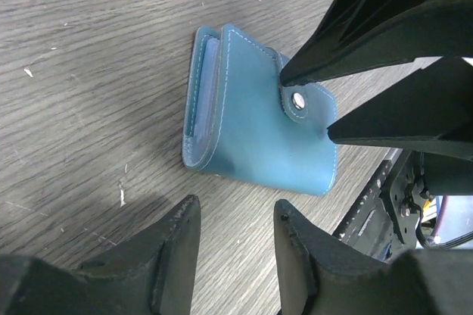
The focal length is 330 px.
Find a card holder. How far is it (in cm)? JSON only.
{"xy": [258, 141], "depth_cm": 16.3}
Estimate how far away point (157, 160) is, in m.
0.149
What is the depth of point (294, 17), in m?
0.234
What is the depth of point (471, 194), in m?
0.334
